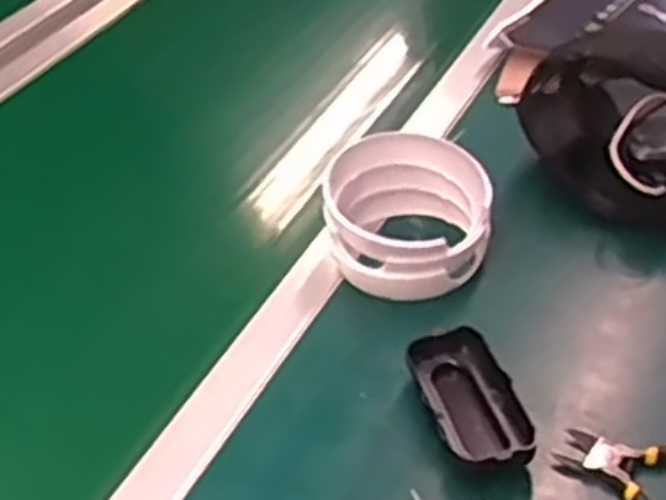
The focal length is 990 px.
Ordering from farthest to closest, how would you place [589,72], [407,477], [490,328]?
[589,72], [490,328], [407,477]

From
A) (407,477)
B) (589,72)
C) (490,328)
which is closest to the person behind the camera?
(407,477)

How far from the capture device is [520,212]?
0.776 meters

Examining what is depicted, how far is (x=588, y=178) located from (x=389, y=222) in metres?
0.159

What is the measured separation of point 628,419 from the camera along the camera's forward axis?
1.961ft

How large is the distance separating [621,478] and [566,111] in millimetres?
344

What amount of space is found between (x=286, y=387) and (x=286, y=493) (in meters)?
0.079

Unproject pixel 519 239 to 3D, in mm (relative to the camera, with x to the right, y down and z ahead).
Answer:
(144, -8, 755)

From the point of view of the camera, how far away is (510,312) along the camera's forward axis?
667 millimetres

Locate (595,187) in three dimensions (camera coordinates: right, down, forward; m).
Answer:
(0.204, -0.049, 0.759)

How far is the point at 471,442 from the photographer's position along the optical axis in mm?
586

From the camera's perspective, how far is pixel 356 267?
2.306 feet

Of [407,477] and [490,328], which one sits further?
[490,328]

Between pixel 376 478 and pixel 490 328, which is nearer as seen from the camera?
pixel 376 478

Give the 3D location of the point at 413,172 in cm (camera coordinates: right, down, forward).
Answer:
(6.1, -5.8, 74.6)

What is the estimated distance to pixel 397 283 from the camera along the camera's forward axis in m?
0.698

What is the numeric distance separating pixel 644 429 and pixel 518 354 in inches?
3.66

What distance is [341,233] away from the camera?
0.694 meters

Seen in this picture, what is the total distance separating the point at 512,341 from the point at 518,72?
0.359 metres

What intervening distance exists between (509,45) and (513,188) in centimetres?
23.0

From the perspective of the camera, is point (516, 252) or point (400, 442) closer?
point (400, 442)

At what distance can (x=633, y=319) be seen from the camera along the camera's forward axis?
2.217 ft

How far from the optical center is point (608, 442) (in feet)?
1.884
